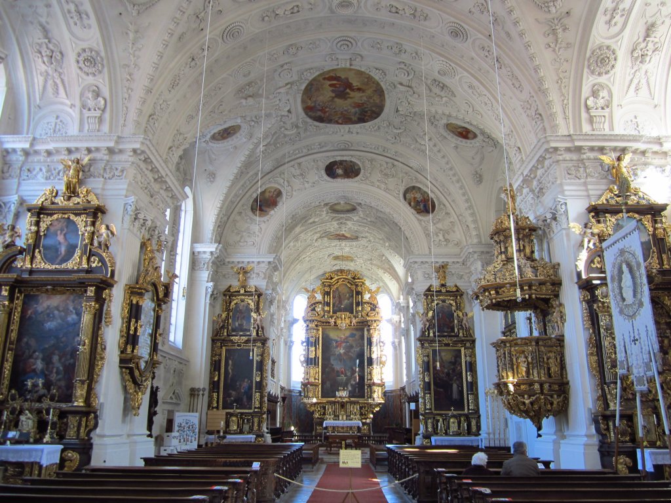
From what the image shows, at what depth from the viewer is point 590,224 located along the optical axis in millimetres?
10523

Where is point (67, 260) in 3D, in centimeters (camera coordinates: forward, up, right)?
(1046, -18, -495)

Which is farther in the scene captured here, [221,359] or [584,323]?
[221,359]

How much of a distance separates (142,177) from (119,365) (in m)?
3.84

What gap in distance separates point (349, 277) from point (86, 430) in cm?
2269

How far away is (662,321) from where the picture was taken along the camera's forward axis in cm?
963

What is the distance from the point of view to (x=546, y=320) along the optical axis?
11.5m

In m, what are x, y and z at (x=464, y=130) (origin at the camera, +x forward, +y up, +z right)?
(16.39, 3.50, 3.74)

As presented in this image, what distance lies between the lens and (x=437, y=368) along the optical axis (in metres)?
18.8

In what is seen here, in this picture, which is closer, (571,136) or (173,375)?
(571,136)

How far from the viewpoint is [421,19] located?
12.8 metres

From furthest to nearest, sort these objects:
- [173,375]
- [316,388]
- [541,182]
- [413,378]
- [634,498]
[316,388] > [413,378] > [173,375] > [541,182] > [634,498]

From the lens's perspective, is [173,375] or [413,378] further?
[413,378]

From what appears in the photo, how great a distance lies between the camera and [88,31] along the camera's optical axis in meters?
11.1

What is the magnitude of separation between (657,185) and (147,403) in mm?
11098

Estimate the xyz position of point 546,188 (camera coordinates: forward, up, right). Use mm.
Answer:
(11734, 1310, 4363)

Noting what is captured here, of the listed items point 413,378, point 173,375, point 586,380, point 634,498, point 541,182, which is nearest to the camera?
point 634,498

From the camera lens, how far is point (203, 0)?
11391 mm

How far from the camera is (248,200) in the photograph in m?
19.7

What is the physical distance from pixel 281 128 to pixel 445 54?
588 centimetres

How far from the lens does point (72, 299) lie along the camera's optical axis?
10.2m

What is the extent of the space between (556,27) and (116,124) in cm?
908

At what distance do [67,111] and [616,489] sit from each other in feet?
37.6
